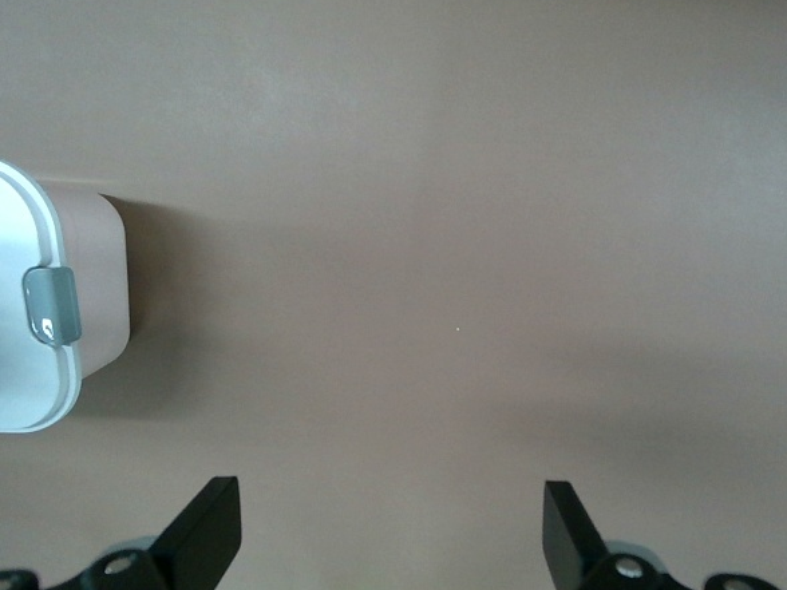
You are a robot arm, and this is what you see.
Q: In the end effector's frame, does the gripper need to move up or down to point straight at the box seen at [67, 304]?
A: up
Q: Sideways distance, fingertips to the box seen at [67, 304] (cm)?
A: 30 centimetres to the left
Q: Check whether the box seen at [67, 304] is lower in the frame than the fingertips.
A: no
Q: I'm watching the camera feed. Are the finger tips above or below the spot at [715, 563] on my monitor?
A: above
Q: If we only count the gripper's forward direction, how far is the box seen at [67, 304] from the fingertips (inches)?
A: 11 inches
